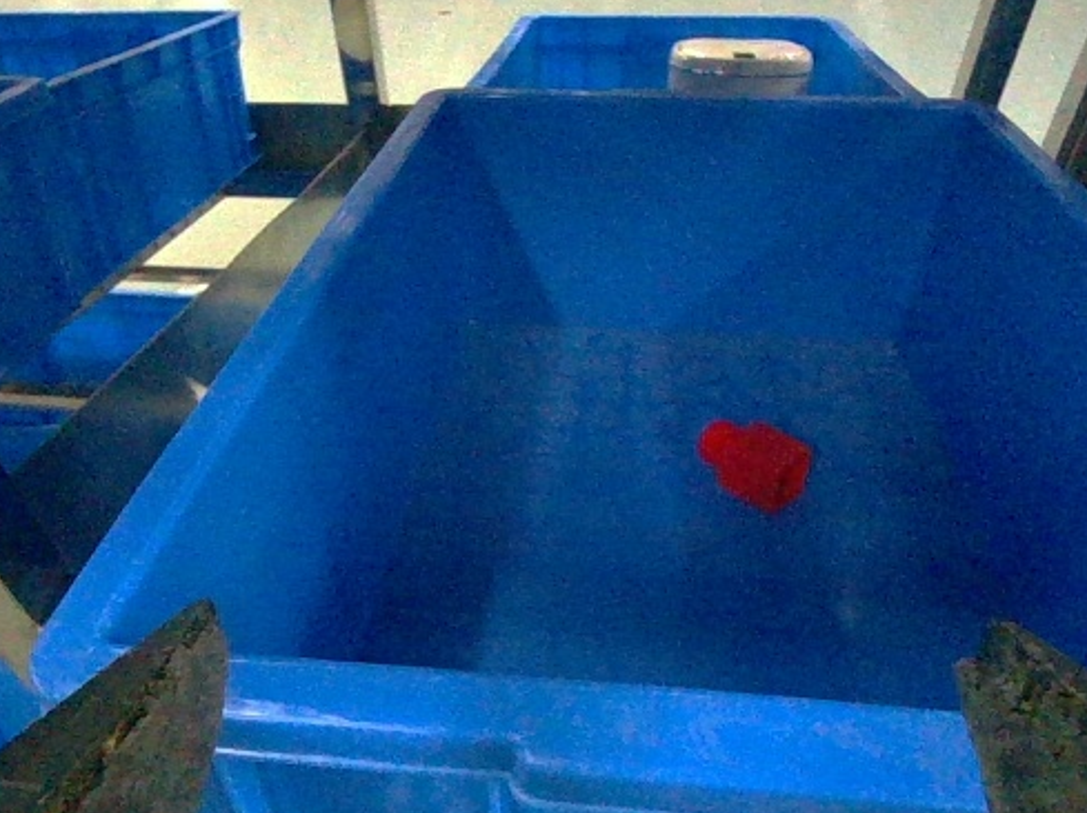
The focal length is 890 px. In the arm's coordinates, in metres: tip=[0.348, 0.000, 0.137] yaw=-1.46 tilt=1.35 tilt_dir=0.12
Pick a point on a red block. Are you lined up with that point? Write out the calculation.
Red block: pixel (756, 465)
Spot straight below the gripper: below the image
Offset right in the image ~ 0.106 m
Offset up in the image ~ 0.285 m
Image right, in the arm's axes = (cos(yaw), sin(yaw)) = (cos(-1.46), sin(-1.46)) = (0.111, -0.994)
Image up, in the arm's axes = (-sin(yaw), cos(yaw)) = (0.994, 0.111)
Move = offset right * image right + offset up * image up = 0.106 * (0.111, -0.994) + 0.285 * (0.994, 0.111) = (0.295, -0.074) m
New position = tip + move = (0.348, 0.000) + (0.295, -0.074) = (0.643, -0.074) m
Distance to move = sqrt(0.295**2 + (-0.074)**2) = 0.304 m
Lined up (within 0.02 m)? 0.304 >= 0.02, so no
